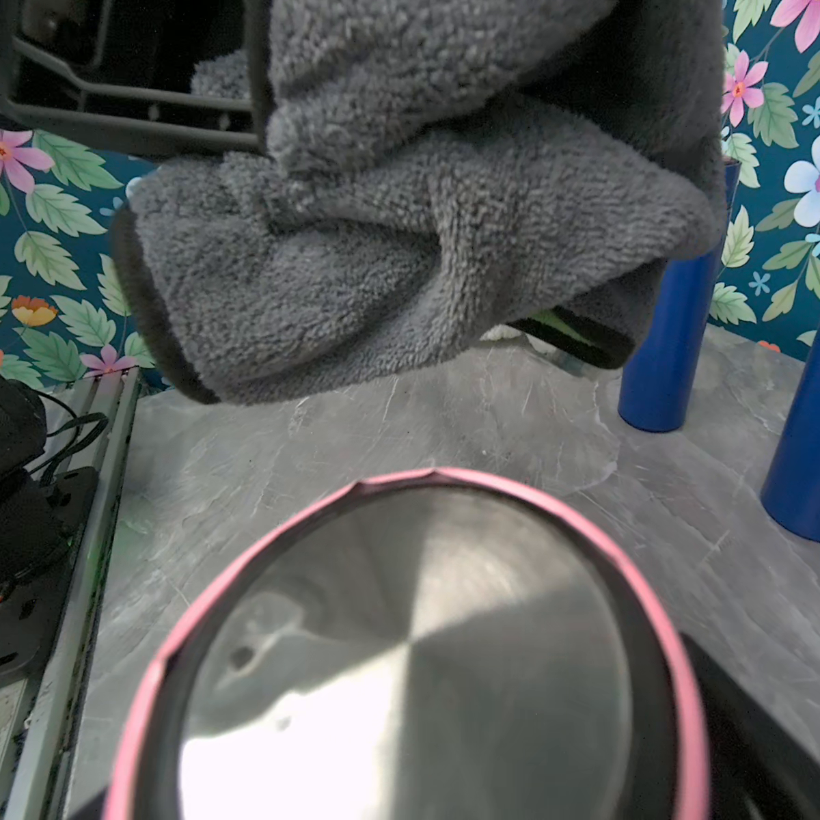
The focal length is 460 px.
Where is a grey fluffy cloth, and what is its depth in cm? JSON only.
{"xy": [485, 180], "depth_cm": 8.7}
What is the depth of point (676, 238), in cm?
10.1
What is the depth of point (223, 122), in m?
0.100
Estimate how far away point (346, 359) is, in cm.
11.9
